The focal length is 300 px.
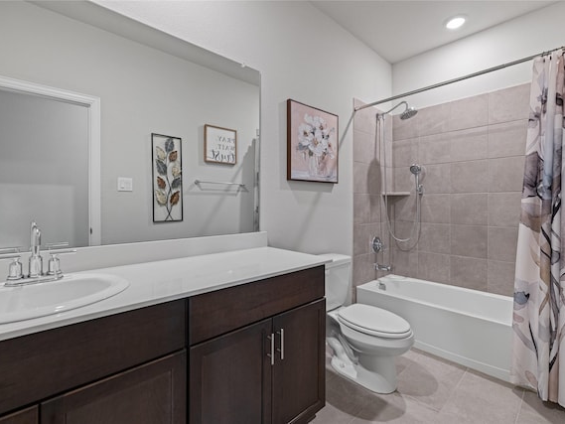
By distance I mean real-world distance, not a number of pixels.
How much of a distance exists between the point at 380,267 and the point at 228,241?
1.72 m

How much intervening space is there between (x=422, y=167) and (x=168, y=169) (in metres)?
2.36

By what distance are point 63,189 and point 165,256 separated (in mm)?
509

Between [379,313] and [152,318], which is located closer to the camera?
[152,318]

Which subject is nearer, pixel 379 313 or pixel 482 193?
pixel 379 313

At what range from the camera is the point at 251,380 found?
120 centimetres

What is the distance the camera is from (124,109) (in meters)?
1.35

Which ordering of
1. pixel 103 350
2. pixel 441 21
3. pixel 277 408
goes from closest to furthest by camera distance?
1. pixel 103 350
2. pixel 277 408
3. pixel 441 21

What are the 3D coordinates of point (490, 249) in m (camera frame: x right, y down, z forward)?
(1.72, 0.31, 2.48)

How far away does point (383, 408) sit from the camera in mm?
1695

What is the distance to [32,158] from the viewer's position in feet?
3.69

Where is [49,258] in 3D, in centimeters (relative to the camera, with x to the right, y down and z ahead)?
(-88, 18, 113)

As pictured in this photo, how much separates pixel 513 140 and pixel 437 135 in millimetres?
586

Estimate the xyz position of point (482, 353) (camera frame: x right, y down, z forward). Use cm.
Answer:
(137, 97, 205)

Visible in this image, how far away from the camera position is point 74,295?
1.06 metres

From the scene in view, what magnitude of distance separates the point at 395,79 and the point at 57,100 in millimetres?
2970

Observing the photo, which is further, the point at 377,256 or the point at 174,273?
the point at 377,256

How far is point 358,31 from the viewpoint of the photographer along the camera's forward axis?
253cm

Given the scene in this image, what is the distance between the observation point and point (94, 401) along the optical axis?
81cm

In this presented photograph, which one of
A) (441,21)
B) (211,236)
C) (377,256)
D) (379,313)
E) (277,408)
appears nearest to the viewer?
(277,408)

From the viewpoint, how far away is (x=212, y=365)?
107 cm

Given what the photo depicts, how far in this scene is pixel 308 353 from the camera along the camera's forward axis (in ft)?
4.73

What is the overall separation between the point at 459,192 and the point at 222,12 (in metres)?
2.33
